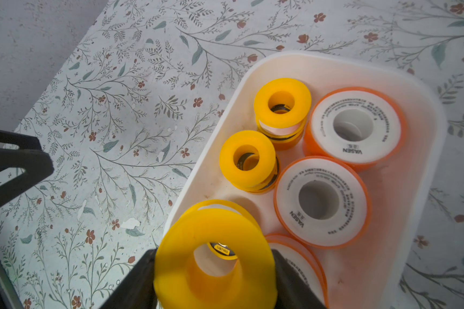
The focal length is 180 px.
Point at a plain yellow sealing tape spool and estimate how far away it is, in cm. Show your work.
Position in the image: (196, 297)
Opposite edges: (154, 265), (274, 265)
Size in the image = 274 - 154 = 120 px
Physical size ≈ 5.5 cm
Depth = focal length · physical size / size in the image = 180 · 5.5 / 120 = 8.2 cm
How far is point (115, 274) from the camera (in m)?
0.244
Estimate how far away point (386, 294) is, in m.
0.115
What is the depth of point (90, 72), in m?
0.401
